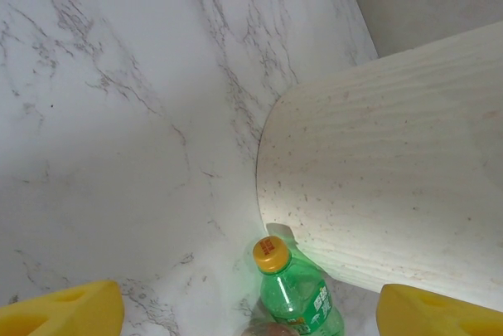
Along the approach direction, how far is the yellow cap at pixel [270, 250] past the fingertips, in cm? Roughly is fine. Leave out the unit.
15
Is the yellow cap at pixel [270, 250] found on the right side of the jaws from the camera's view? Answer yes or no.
Yes.
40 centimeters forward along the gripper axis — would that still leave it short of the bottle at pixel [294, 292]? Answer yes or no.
No.
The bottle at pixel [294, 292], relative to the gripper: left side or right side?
right
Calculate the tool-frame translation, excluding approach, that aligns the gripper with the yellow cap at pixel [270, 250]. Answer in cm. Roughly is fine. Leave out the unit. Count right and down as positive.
2, 10
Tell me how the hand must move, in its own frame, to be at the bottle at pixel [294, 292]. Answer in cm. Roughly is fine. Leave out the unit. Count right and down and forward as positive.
4, 15, 15
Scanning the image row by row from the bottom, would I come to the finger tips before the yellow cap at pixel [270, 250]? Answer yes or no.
Yes.
